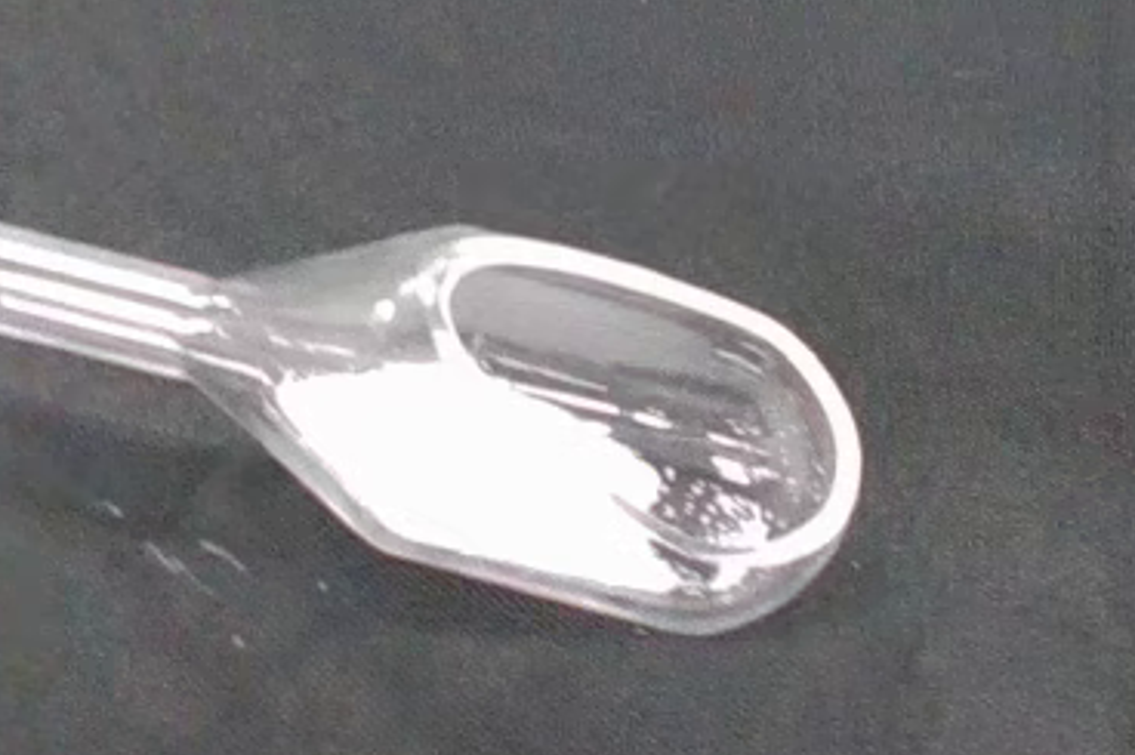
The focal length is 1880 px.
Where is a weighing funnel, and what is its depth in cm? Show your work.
Position in the image: (532, 451)
Edges: (344, 524), (426, 234)
Size in pixels = sqrt((426 - 344)^2 + (524 - 234)^2) = 301 px
True size ≈ 3.2 cm
Depth = focal length * true size / size in pixels = 1880 * 3.2 / 301 = 20.0 cm
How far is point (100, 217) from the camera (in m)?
0.235
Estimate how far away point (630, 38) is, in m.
0.265
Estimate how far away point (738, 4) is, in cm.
27.2
